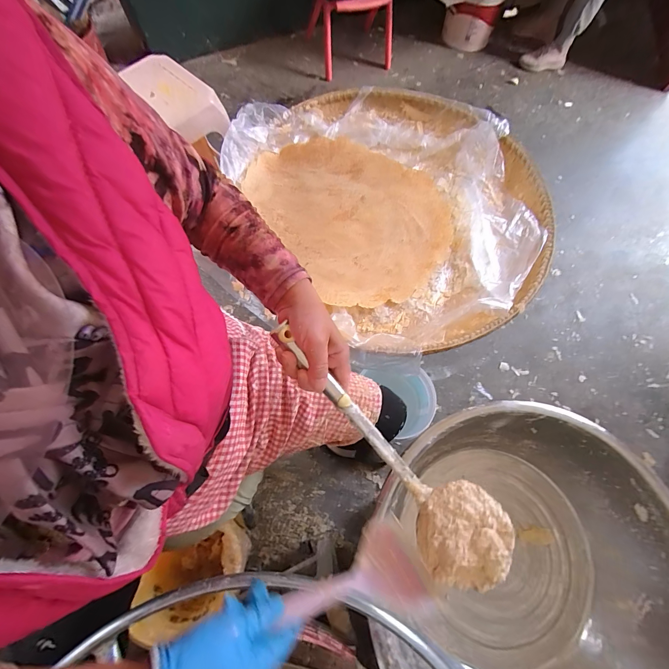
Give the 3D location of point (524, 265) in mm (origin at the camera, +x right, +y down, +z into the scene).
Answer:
(446, -163, 753)

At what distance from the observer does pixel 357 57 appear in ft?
5.612

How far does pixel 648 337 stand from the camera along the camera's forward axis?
1143mm

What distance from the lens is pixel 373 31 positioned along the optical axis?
171.7 cm

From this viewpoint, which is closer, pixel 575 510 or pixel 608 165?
pixel 575 510

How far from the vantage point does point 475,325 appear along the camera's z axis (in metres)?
0.735

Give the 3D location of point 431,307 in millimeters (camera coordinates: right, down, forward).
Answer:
(229, -64, 751)

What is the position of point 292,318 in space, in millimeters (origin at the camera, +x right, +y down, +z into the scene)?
(-44, -17, 338)

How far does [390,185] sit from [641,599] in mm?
1069

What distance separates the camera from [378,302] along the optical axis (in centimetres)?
72.8

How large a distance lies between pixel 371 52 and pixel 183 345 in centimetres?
214.7

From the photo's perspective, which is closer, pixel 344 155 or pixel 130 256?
pixel 130 256

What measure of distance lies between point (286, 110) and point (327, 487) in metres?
1.095

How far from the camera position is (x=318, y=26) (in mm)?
1637

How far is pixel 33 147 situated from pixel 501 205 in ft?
3.045

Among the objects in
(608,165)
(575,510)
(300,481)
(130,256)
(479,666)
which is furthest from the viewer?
(608,165)

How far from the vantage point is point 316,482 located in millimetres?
971

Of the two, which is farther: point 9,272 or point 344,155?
point 344,155

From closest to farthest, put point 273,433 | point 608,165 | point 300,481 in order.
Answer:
point 273,433 < point 300,481 < point 608,165

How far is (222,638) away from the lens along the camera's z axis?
0.277 m

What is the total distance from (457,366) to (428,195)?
1.874 feet

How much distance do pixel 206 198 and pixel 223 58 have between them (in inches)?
73.62

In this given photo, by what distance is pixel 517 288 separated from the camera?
2.403 ft
